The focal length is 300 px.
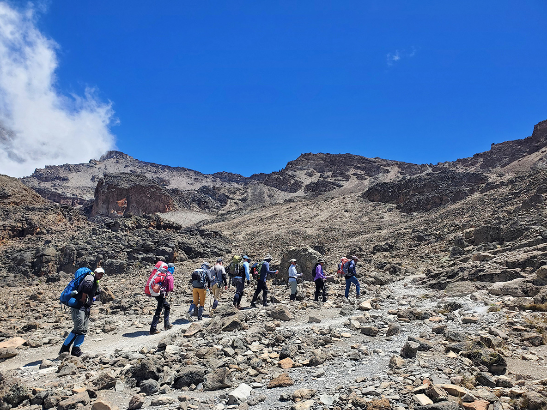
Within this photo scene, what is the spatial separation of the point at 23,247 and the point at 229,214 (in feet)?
174

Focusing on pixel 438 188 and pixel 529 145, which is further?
pixel 529 145

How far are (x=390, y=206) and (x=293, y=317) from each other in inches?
1853

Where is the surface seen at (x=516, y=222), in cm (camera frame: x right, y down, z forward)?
(1224, 91, 1507)

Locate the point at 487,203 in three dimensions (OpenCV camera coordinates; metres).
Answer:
(20.88, -0.14, 29.17)

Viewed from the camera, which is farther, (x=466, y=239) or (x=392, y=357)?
(x=466, y=239)

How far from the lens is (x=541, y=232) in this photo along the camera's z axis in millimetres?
12487

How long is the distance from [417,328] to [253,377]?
386 centimetres

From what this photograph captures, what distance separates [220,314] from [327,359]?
3598mm

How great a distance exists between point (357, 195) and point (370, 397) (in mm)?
61084

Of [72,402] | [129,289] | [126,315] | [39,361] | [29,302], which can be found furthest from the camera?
[129,289]

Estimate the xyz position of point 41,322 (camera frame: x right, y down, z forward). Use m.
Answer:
(-6.71, 3.42, 8.70)

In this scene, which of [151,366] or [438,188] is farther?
[438,188]

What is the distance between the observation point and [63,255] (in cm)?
2019

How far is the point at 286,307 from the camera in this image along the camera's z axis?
9.02 m

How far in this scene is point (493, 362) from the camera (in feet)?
13.5

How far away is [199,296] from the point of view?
8.66 m

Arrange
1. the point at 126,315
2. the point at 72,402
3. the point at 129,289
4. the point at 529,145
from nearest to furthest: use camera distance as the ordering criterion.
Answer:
the point at 72,402 → the point at 126,315 → the point at 129,289 → the point at 529,145

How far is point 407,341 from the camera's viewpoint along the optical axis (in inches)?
203

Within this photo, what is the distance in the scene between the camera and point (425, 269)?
14.7 meters

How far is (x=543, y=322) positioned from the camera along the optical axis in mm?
5561

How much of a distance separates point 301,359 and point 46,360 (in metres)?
4.71

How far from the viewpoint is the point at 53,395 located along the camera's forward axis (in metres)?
4.12
